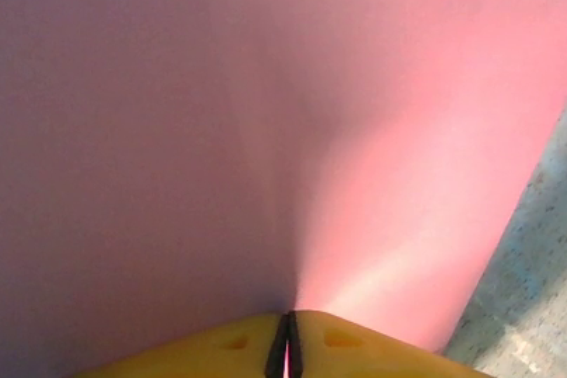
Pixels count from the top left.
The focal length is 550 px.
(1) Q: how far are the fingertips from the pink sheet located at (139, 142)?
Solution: About 52 millimeters
